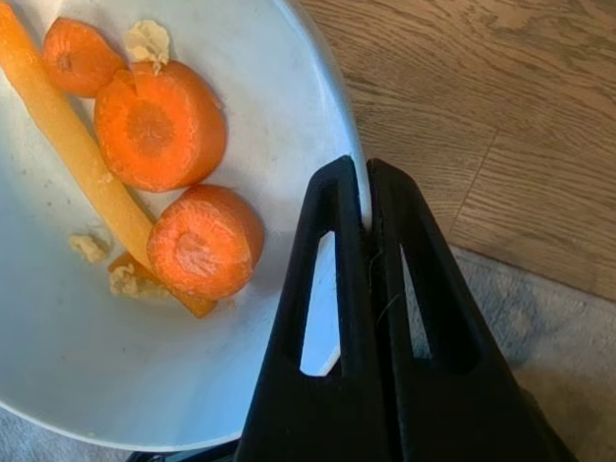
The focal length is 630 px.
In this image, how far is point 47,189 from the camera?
0.548ft

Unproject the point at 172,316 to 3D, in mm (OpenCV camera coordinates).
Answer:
(-35, 22, 166)

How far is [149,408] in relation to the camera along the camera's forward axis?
0.487 ft

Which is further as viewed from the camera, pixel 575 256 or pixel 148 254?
pixel 575 256

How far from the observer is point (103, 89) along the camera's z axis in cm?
14.8

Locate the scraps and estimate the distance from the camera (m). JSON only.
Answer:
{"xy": [156, 130], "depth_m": 0.145}

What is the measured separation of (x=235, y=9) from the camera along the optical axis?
0.136m

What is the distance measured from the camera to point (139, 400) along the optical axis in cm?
15.0

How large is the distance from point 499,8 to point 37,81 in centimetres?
53.8

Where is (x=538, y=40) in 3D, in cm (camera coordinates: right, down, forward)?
(22.3, -18.4, 60.1)

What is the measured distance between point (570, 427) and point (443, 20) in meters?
0.530

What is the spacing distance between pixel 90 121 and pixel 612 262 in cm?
67.0

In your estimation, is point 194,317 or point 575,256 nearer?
point 194,317

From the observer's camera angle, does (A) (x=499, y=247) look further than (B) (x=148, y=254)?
Yes

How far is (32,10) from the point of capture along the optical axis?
0.475 feet

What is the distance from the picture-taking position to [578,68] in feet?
1.995

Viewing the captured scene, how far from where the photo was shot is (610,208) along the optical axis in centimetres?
66.9

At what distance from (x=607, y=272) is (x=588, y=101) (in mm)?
200
